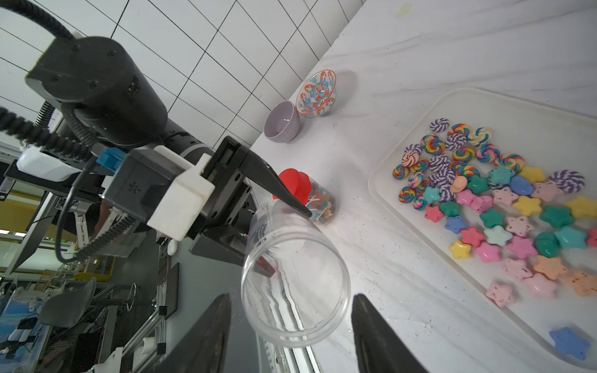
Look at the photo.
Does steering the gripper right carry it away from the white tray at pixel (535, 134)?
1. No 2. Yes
1

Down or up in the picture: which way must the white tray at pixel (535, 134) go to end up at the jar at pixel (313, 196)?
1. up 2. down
2

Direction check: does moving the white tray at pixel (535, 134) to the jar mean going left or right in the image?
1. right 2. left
2

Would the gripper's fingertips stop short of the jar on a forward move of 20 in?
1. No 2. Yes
1

